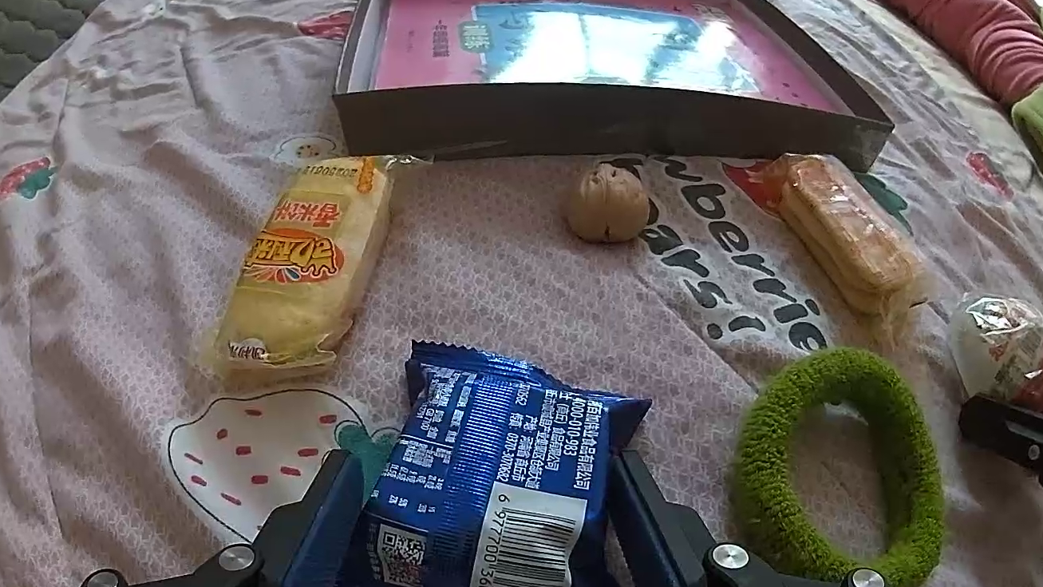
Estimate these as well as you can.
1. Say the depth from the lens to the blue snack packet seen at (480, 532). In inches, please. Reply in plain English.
The depth of the blue snack packet seen at (480, 532) is 4.0 in.
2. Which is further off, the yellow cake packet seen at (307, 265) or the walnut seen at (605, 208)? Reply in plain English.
Of the two, the yellow cake packet seen at (307, 265) and the walnut seen at (605, 208), the farther is the walnut.
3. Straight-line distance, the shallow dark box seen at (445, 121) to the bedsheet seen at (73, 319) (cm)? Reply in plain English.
The real-world distance between the shallow dark box seen at (445, 121) and the bedsheet seen at (73, 319) is approximately 17.4 cm.
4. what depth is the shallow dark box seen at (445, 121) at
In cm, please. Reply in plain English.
The distance between the lens and the shallow dark box seen at (445, 121) is 19.3 cm.
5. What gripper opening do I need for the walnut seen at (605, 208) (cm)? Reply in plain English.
Width-wise, the walnut seen at (605, 208) comes in at 3.2 cm.
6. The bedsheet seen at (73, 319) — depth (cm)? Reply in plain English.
The z-distance from the camera to the bedsheet seen at (73, 319) is 14.1 cm.
